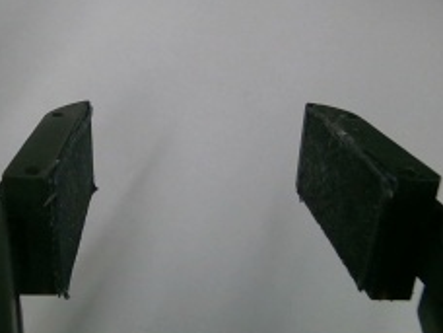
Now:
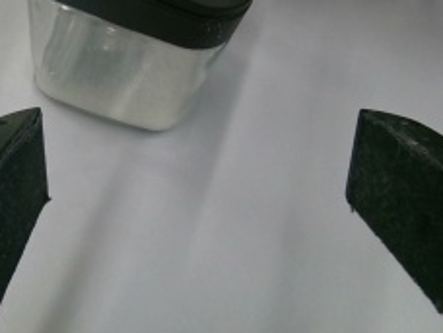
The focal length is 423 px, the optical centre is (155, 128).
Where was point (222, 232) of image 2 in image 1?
[274, 130]
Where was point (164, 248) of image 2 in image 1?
[217, 133]
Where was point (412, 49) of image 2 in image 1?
out of view
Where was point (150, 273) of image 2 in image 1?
[202, 153]
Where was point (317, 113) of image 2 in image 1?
[382, 41]
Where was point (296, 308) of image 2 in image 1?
hidden
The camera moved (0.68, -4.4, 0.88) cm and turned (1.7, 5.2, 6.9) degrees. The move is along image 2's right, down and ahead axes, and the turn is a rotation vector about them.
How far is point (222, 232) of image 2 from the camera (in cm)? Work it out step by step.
In image 1: (274, 130)
Lens distortion: small
Without the rotation = (274, 130) rotated by (-1.7, -5.2, -6.9) degrees = (234, 131)
Parallax in y = 131 - 232 = -101 px
Pixels from centre = 131 - 128 = 3 px
Depth = (focal length * move down - pixels from centre * move ahead) / parallax = (423 * (-4.4) - 3 * 0.88) / (-101) = (-1861.2 - 2.64) / (-101) = -1863.84 / (-101) = 18.5 cm
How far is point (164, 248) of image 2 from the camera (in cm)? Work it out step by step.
In image 1: (217, 133)
Lens distortion: small
Without the rotation = (217, 133) rotated by (-1.7, -5.2, -6.9) degrees = (179, 140)
Parallax in y = 140 - 248 = -108 px
Pixels from centre = 140 - 128 = 12 px
Depth = (focal length * move down - pixels from centre * move ahead) / parallax = (423 * (-4.4) - 12 * 0.88) / (-108) = (-1861.2 - 10.56) / (-108) = -1871.76 / (-108) = 17.3 cm
